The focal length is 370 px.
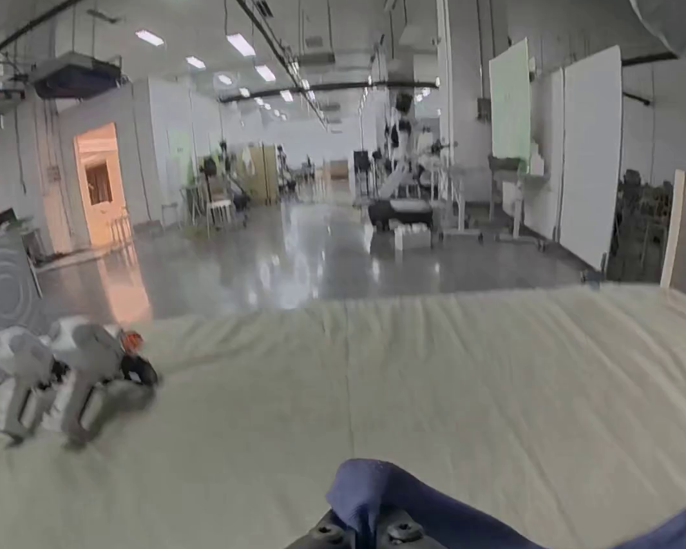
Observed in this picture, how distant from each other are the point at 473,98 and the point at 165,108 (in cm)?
521.7

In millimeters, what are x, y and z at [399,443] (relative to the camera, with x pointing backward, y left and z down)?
(-425, -71, 213)

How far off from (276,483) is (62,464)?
36.1 cm

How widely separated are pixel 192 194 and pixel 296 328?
5.936m

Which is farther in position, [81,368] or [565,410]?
[81,368]

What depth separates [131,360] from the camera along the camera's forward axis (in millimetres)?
591

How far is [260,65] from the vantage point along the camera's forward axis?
6434 millimetres

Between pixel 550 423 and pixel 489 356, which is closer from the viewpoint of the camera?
pixel 550 423

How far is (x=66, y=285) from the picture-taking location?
3.870 meters

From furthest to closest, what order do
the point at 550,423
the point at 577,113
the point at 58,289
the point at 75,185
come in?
the point at 75,185, the point at 58,289, the point at 577,113, the point at 550,423

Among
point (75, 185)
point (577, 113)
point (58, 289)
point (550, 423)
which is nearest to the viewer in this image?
point (550, 423)

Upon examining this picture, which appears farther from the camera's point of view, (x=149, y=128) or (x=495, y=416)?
(x=149, y=128)

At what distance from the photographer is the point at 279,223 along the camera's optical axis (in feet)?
17.114

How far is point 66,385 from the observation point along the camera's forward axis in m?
0.483

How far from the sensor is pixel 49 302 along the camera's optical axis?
3.333 m

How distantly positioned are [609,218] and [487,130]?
329.2 centimetres

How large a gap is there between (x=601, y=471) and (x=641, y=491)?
2.37 inches

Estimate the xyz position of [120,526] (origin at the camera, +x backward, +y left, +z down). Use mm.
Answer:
(-306, 274, 278)

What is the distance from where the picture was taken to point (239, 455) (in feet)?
1.392

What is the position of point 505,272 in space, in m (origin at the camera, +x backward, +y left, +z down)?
(-2.592, -1.217, -0.047)

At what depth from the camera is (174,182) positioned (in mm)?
6176

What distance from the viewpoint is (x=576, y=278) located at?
8.014 ft

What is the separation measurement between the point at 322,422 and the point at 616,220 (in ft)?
8.907
